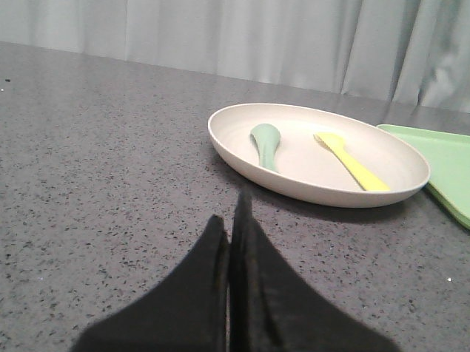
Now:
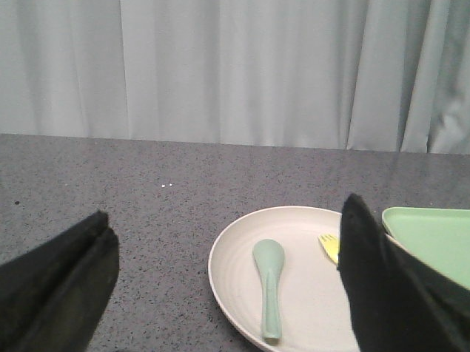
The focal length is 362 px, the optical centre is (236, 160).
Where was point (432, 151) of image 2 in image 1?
[422, 104]
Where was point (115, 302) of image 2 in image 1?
[110, 149]
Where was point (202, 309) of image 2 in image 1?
[198, 163]
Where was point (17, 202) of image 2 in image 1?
[8, 80]
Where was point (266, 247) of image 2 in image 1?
[264, 129]
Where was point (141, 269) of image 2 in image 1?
[136, 134]
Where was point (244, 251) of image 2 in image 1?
[241, 134]
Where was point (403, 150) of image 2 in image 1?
[394, 100]
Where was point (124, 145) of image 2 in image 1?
[119, 62]
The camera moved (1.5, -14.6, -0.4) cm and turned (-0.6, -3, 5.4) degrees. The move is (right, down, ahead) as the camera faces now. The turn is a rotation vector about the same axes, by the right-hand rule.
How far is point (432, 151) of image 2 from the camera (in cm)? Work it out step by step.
Match in image 1: (422, 104)
Lens distortion: small
With the camera's turn undone = (422, 104) rotated by (0.6, 3, -5.4) degrees = (440, 80)
Disparity in y = 80 - 151 = -71 px
Pixels from centre = 80 - 160 = -80 px
Depth = (focal length × move down - pixels from centre × move ahead) / disparity = (362 × (-14.6) - (-80) × (-0.4)) / (-71) = (-5285.2 - 32) / (-71) = -5317.2 / (-71) = 74.9 cm
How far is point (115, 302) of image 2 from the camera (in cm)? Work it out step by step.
Match in image 1: (110, 149)
Lens distortion: small
With the camera's turn undone = (110, 149) rotated by (0.6, 3, -5.4) degrees = (130, 156)
Disparity in y = 156 - 302 = -146 px
Pixels from centre = 156 - 160 = -4 px
Depth = (focal length × move down - pixels from centre × move ahead) / disparity = (362 × (-14.6) - (-4) × (-0.4)) / (-146) = (-5285.2 - 1.6) / (-146) = -5286.8 / (-146) = 36.2 cm
